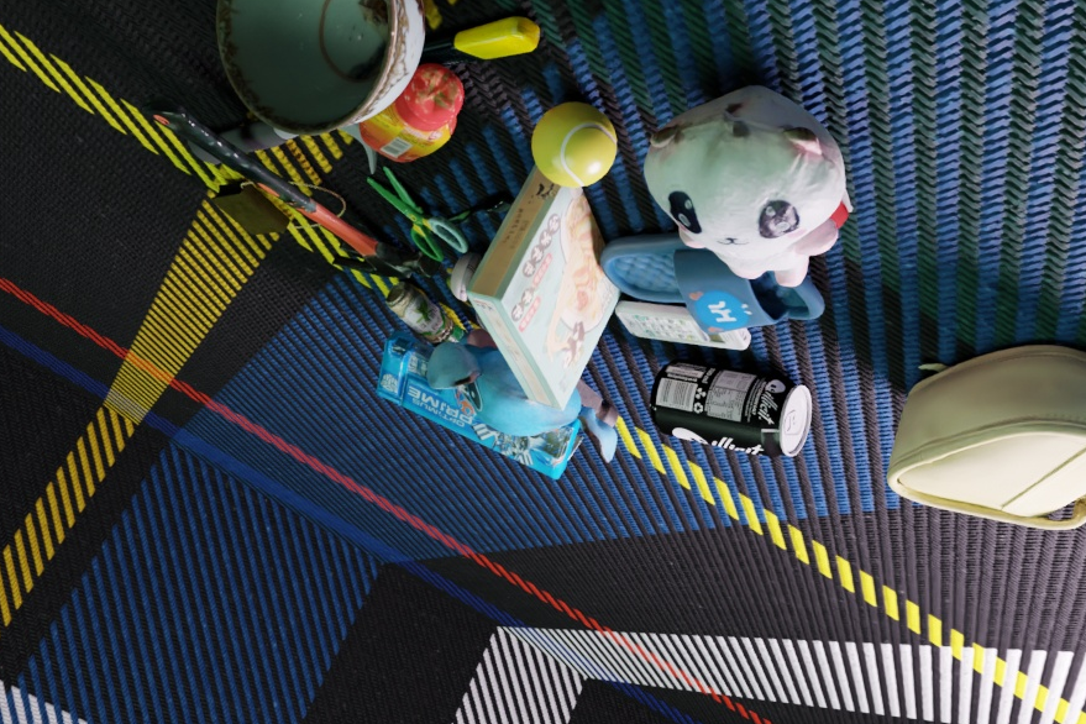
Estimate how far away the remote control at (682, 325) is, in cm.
108.8
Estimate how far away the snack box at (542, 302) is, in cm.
101.2
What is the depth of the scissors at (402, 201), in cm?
112.6
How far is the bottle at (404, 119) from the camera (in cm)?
93.0
